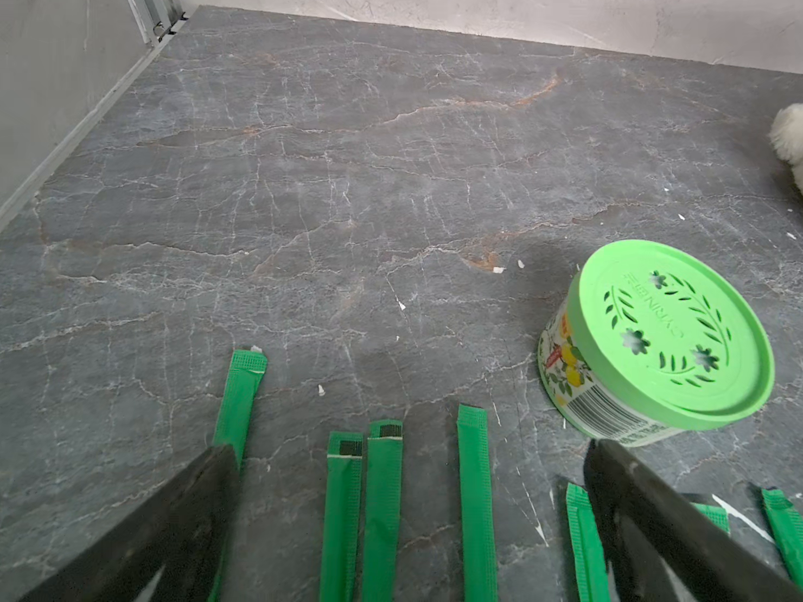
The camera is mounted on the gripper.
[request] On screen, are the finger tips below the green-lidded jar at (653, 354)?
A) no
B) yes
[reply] B)
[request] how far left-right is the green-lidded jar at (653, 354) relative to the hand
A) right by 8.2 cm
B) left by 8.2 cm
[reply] A)
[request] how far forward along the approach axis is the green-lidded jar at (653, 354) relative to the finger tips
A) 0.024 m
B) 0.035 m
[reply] B)
